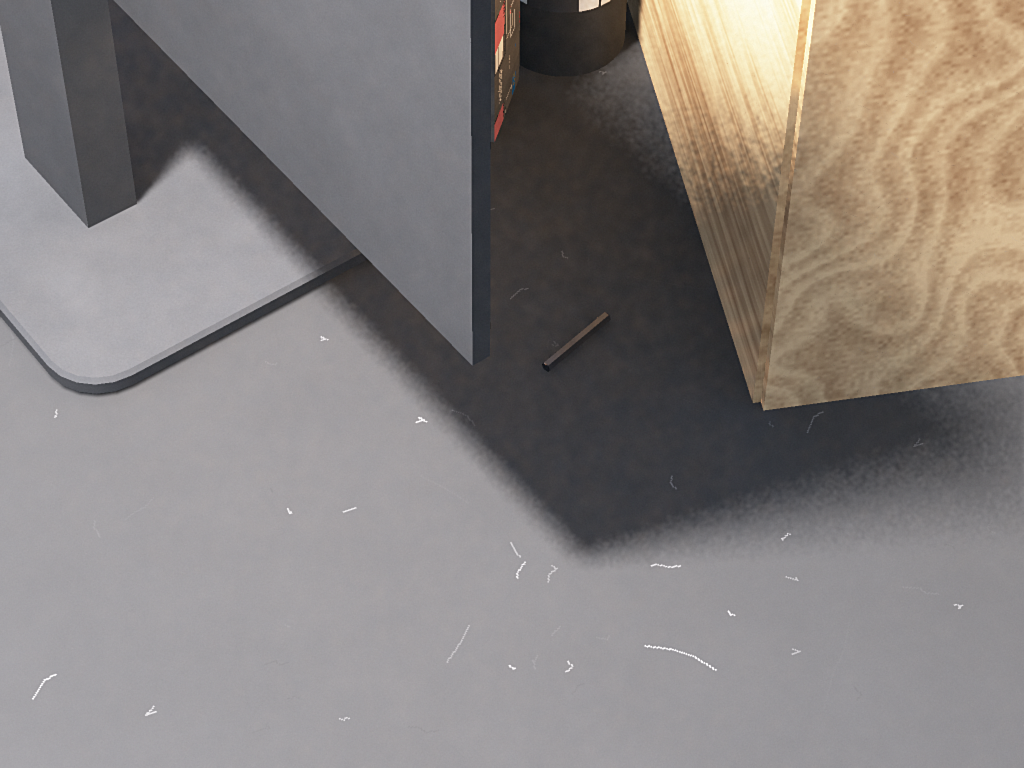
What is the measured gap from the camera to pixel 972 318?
108.1cm

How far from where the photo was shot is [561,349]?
111.8 cm

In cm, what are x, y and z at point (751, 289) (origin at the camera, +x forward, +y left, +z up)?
(107.9, -9.9, 3.9)

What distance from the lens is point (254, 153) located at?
118.5 centimetres

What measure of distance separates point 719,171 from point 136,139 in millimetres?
271

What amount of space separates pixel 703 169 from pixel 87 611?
1.080 ft

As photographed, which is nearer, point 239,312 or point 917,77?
point 917,77

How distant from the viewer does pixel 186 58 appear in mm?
1035

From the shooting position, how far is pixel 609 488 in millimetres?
1075

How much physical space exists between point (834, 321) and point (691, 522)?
3.95 inches

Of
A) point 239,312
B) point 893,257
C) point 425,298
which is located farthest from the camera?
point 239,312

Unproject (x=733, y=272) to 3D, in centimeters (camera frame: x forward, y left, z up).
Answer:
(110.9, -9.4, 4.7)

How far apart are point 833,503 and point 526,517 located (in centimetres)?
12.6

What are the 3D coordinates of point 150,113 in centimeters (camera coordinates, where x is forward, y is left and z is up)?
(120.1, 16.6, 12.4)

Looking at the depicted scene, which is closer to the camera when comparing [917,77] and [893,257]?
[917,77]

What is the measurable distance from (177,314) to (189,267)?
2.8 cm

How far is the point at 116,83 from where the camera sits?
1.107 meters

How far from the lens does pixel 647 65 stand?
123.9 centimetres

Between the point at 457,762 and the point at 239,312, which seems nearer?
the point at 457,762

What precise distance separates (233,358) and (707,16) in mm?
247

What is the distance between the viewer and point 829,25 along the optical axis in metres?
0.940

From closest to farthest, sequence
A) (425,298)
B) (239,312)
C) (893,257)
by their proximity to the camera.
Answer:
(425,298)
(893,257)
(239,312)

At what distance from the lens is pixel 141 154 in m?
1.184
